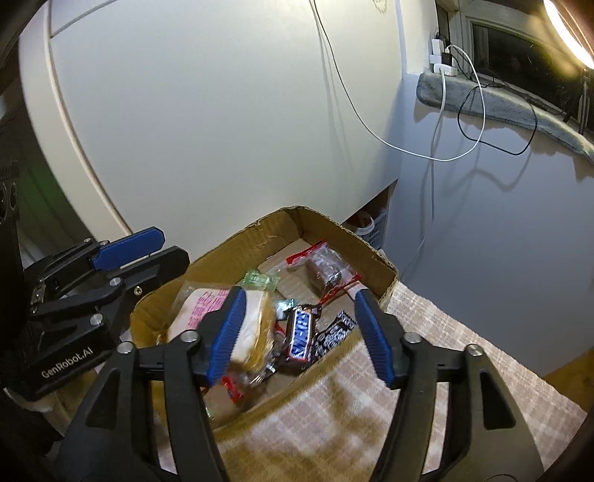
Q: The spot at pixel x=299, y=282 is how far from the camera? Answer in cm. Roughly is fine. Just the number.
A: 27
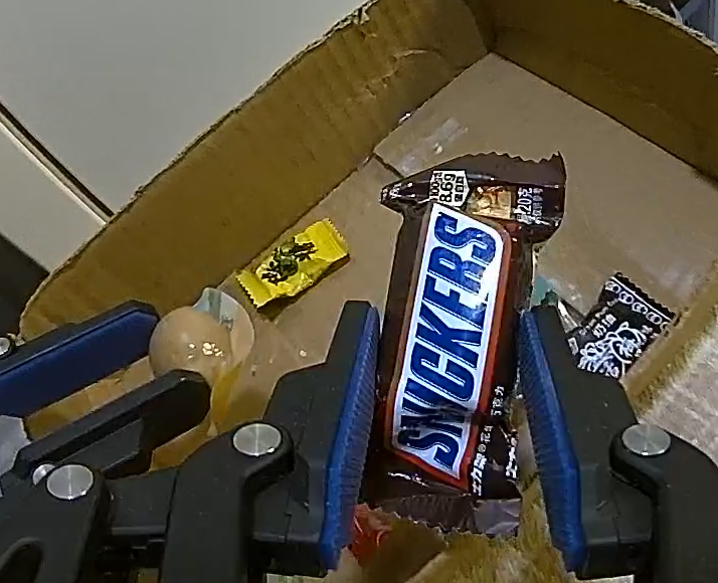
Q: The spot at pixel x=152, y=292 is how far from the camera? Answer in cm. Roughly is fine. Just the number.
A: 25
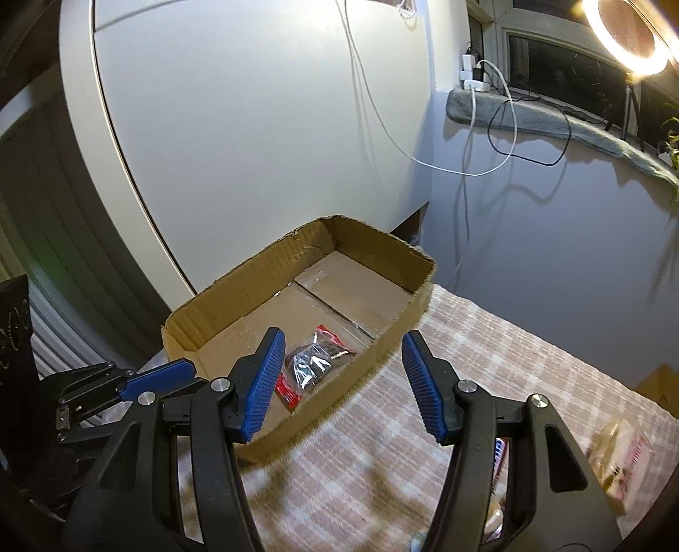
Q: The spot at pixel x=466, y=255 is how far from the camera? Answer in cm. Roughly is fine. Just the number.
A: 71
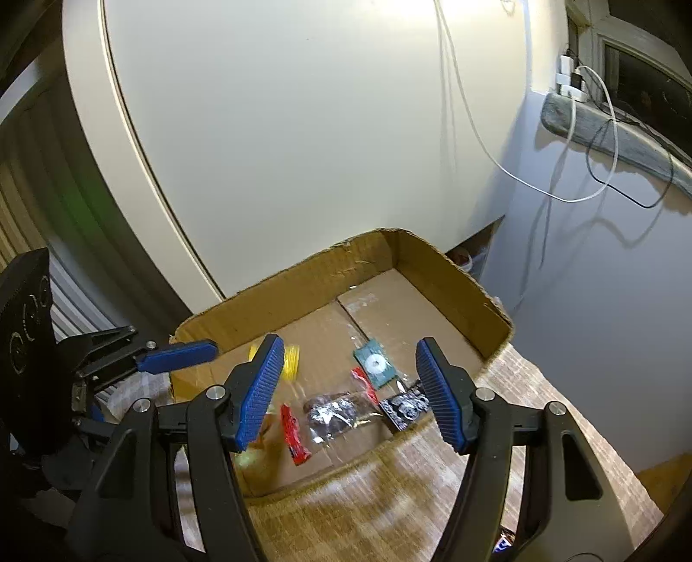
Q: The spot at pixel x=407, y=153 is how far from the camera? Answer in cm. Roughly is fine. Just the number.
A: 31
